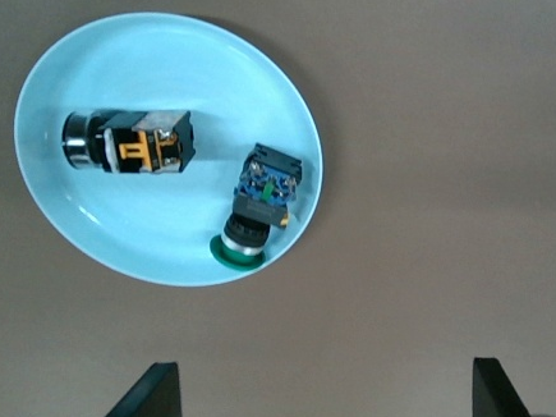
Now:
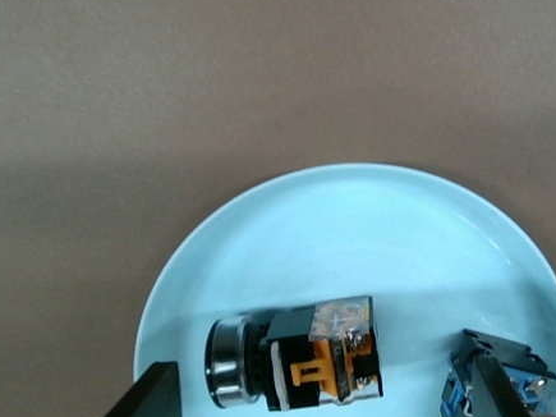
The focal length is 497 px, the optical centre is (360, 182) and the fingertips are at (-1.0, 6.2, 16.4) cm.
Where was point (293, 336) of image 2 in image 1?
[123, 127]
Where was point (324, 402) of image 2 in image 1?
[142, 171]
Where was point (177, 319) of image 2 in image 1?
[49, 107]
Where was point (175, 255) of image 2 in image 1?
[40, 60]
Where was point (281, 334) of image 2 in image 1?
[115, 125]
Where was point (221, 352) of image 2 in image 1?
[73, 132]
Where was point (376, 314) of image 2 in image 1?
[193, 123]
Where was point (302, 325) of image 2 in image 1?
[132, 121]
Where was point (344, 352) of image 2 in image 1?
[156, 141]
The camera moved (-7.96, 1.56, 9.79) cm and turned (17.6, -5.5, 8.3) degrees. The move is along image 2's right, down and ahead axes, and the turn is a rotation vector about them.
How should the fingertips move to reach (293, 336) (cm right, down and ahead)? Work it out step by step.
In image 1: (123, 127)
Lens distortion: small
With the camera's turn undone = (123, 127) rotated by (-17.6, 5.5, -8.3) degrees = (180, 311)
Disparity in x = 180 − 293 = -113 px
Pixels from centre = 180 − 360 = -180 px
Depth = (focal length × move right − pixels from centre × move ahead) ÷ disparity = (497 × (-7.96) − (-180) × 9.79) ÷ (-113) = (-3956.12 − (-1762.2)) ÷ (-113) = -2193.92 ÷ (-113) = 19.4 cm
Right of the camera = (x − centre x) × depth ÷ focal length = (293 − 360) × 19.4 ÷ 497 = -2.6 cm
Down from the camera = (y − centre y) × depth ÷ focal length = (336 − 182) × 19.4 ÷ 497 = 6.0 cm
From the fingertips = (right, down, depth) − fingertips = (-2.6, 6.0, 19.4) − (-1.0, 6.2, 16.4) = (-1.6, -0.2, 3.0) cm
Between the fingers? no
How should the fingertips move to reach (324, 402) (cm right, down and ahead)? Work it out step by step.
In image 1: (142, 171)
Lens distortion: small
With the camera's turn undone = (142, 171) rotated by (-17.6, 5.5, -8.3) degrees = (199, 354)
Disparity in x = 199 − 324 = -125 px
Pixels from centre = 199 − 360 = -161 px
Depth = (focal length × move right − pixels from centre × move ahead) ÷ disparity = (497 × (-7.96) − (-161) × 9.79) ÷ (-125) = (-3956.12 − (-1576.19)) ÷ (-125) = -2379.93 ÷ (-125) = 19.0 cm
Right of the camera = (x − centre x) × depth ÷ focal length = (324 − 360) × 19.0 ÷ 497 = -1.4 cm
Down from the camera = (y − centre y) × depth ÷ focal length = (402 − 182) × 19.0 ÷ 497 = 8.4 cm
From the fingertips = (right, down, depth) − fingertips = (-1.4, 8.4, 19.0) − (-1.0, 6.2, 16.4) = (-0.4, 2.2, 2.6) cm
Between the fingers? no
